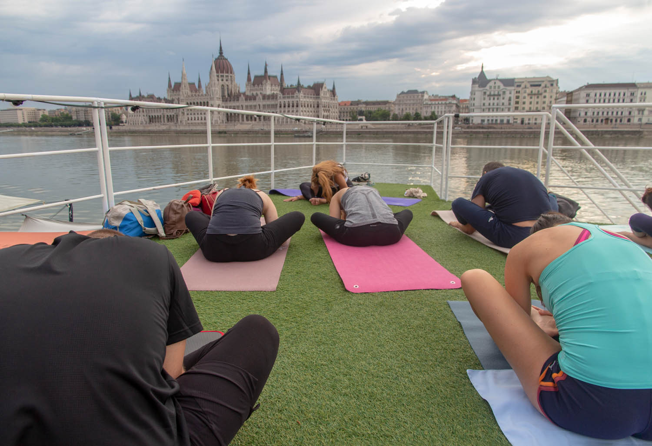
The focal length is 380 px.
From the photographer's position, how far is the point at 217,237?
9.36ft

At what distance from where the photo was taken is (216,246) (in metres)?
2.87

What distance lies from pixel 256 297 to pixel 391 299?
2.74ft

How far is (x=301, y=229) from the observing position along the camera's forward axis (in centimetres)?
402

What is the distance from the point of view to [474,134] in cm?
5062

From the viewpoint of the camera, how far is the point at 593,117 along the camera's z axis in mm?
64875

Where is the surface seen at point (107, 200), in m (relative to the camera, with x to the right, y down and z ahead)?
(-2.08, -0.22, 3.64)

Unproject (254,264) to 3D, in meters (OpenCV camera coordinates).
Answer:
(-0.55, 0.32, 2.94)

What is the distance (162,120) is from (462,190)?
81313mm

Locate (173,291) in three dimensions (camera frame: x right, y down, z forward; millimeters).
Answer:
(-405, 182, 1015)

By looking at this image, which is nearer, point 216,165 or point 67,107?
point 67,107

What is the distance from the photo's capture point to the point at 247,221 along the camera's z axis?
289cm

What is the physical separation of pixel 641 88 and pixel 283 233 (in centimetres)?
9549

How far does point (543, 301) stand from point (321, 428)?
0.95m

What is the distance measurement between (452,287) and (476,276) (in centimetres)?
93

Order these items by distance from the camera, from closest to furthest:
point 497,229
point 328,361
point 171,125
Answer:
point 328,361, point 497,229, point 171,125

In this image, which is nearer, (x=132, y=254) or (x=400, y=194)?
(x=132, y=254)

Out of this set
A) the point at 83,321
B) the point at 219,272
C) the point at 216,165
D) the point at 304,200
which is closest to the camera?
the point at 83,321

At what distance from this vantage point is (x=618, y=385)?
3.66 feet

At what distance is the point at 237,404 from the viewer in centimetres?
106

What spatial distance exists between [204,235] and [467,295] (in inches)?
78.6

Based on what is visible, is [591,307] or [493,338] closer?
[591,307]

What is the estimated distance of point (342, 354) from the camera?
178cm
